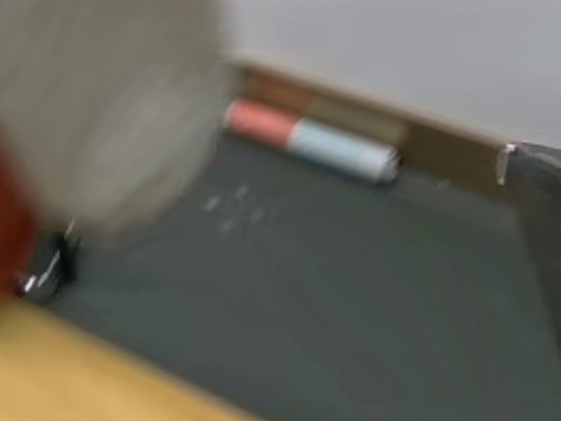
[request] how far away is the point at [20, 411] from the camera in this shot
[reply] 281 mm
[request] From the point at [20, 411], how far is the point at [111, 388]?
[reply] 32 mm
[request] In the actual world, the point at [28, 245] is how far from the point at [198, 413]?
[reply] 91 mm
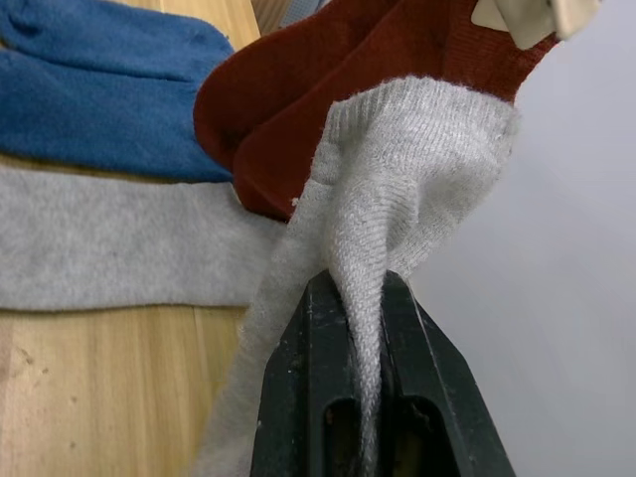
[request] how far away is the point at [351, 233] from the camera in this shot
[reply] 79 mm
[request] From the point at [399, 135], how far is the point at [351, 233]?
[reply] 28 mm
[request] In the actual world, the point at [351, 254] is how far from the point at [45, 79]?
[reply] 288 mm
